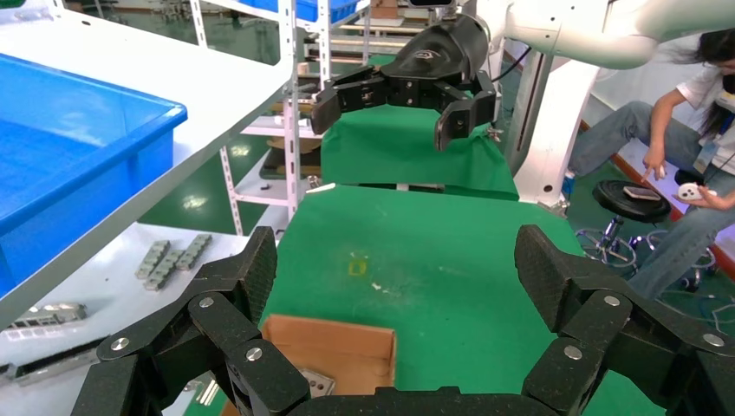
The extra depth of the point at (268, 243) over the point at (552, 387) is 6.8 cm.
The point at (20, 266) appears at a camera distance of 24.0 cm.
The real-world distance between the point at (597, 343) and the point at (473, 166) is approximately 135.6 cm.
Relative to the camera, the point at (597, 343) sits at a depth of 8.7 cm.
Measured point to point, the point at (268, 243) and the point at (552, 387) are 10.3 cm apart.
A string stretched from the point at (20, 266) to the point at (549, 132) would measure 195.8 cm.
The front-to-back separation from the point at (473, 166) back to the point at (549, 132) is 42.1 cm.
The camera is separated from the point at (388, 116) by 139.6 cm.
